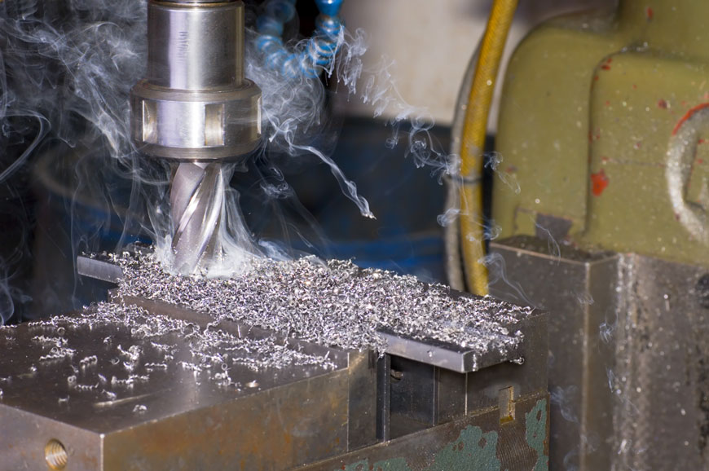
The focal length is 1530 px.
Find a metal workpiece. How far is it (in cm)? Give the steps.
Pixel: (341, 307)
Opposite edges: (83, 268), (523, 336)
Span in pixels = √((523 - 83)² + (336 - 268)²) = 445 px
True span ≈ 16.0 cm
Distance = focal length × true span / span in pixels = 1530 × 16.0 / 445 = 55.0 cm
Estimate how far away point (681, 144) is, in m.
0.733
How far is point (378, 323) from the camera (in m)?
0.534
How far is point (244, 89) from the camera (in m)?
0.563
